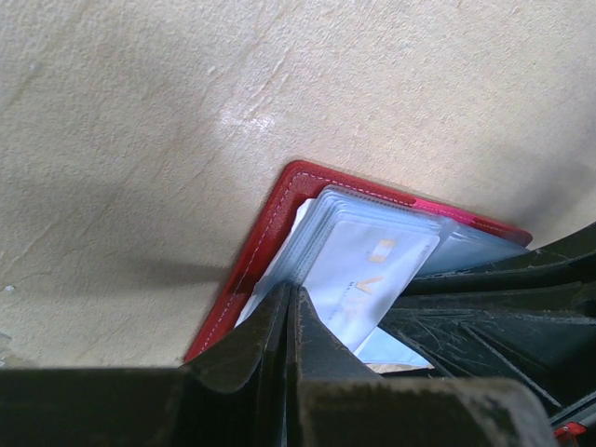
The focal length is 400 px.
Q1. what's the forward distance to the pale VIP card at (372, 256) from the fingertips along the gripper's pointing direction
In centimeters, please. Just the number.
A1. 1.4

Q2. Quick one: lateral offset from the jaws to the pale VIP card at (372, 256)? In centimeters, please.
A2. right: 3.2

